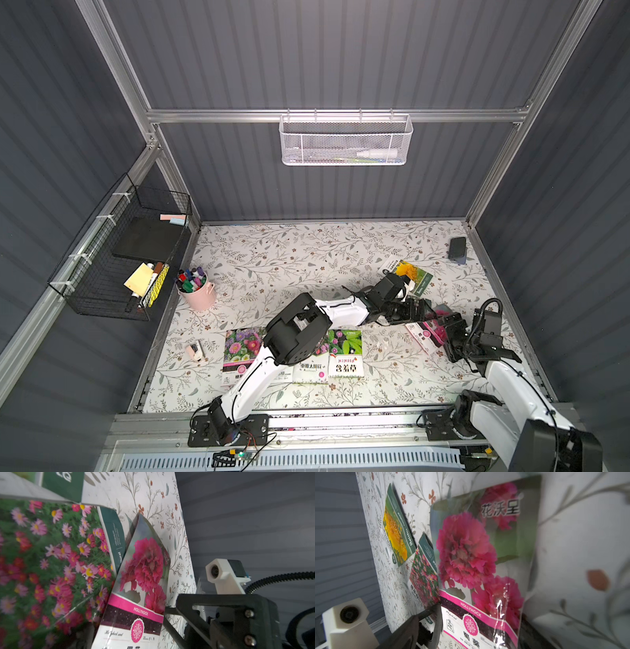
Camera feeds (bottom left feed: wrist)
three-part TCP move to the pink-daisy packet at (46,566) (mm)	left by 67; up by 52; forward by 3
